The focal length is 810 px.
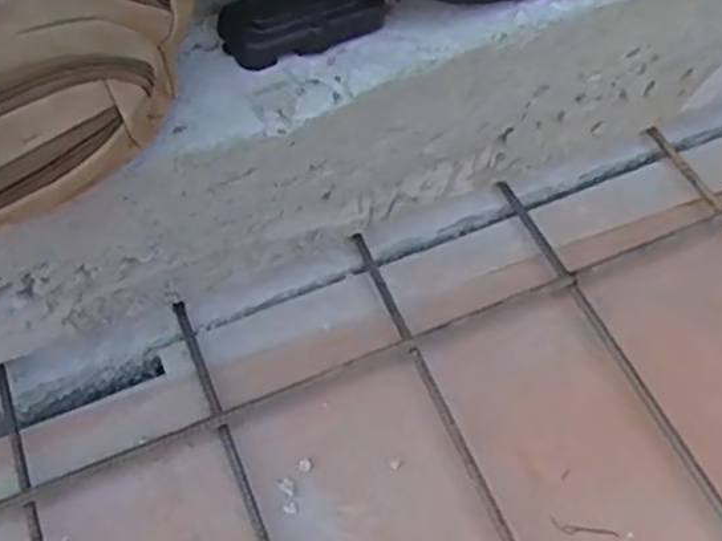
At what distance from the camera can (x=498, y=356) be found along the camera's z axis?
70.6cm

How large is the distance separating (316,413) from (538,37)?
33.6cm

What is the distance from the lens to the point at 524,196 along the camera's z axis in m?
0.807

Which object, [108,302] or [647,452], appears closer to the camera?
[108,302]

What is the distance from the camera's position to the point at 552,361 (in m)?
0.714

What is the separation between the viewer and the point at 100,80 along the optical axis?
396 millimetres

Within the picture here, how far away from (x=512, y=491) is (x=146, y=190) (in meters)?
0.377

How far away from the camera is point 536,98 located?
64.7 cm

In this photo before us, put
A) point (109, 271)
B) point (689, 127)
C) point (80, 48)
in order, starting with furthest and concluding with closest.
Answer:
point (689, 127), point (109, 271), point (80, 48)

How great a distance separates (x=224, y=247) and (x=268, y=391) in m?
0.132

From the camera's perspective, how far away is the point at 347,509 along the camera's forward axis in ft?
2.146

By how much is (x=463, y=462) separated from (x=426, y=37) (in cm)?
33.5

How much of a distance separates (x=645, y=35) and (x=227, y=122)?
0.340m

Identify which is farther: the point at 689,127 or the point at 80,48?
the point at 689,127

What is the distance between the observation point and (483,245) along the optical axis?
77.1 cm

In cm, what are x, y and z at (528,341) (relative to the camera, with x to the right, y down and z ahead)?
(13.8, 5.8, 71.6)

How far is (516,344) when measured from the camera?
713mm

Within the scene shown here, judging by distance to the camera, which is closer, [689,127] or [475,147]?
[475,147]

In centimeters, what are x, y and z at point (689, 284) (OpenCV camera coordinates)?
(28.1, 0.9, 75.4)

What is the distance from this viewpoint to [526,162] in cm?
74.2

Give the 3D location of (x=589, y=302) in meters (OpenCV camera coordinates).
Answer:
(0.193, 0.026, 0.738)

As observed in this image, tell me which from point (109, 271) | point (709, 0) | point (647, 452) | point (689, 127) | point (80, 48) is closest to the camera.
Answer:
point (80, 48)

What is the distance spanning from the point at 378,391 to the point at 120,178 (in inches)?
12.04
